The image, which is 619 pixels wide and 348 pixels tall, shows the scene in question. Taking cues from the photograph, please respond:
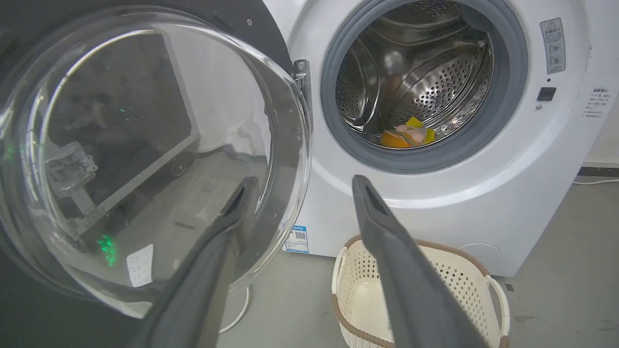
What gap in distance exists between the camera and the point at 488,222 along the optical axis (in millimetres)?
495

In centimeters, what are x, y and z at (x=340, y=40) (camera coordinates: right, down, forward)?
(5.6, -21.8, 39.4)

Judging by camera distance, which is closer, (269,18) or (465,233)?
(269,18)

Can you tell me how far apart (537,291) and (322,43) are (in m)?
0.774

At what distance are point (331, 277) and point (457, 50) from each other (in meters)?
0.725

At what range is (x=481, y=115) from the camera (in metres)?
0.433

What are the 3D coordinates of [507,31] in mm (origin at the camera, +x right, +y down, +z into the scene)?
(297, -206, 333)

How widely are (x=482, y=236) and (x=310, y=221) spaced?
39.7 cm

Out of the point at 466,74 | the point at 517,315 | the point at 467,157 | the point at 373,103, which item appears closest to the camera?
the point at 467,157

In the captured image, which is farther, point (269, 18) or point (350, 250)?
point (350, 250)

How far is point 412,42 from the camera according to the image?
682 mm

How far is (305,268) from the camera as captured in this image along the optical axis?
680 millimetres

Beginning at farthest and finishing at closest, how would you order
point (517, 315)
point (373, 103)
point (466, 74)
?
point (373, 103)
point (466, 74)
point (517, 315)

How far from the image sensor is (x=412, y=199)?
52.4 cm

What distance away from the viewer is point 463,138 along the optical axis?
0.452m

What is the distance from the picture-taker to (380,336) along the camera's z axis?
509 millimetres

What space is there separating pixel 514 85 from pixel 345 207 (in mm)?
387

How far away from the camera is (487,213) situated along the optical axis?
1.589 ft

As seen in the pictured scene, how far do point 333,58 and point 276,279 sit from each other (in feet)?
1.893

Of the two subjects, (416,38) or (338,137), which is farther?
(416,38)

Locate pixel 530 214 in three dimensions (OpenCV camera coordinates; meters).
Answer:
(0.456, 0.092, 0.462)

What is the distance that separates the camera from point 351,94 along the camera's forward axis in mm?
796

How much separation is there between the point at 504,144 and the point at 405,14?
425 millimetres
